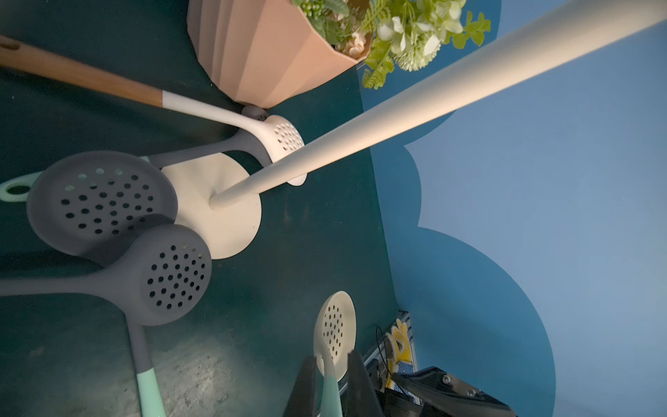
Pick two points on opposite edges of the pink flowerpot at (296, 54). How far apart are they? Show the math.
True size ~ 21.5 cm
Endpoints: (196, 54), (367, 54)
Size in pixels = 367 - 196 = 171 px
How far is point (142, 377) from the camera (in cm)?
23.8
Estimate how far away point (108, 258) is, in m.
0.221
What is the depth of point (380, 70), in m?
0.317
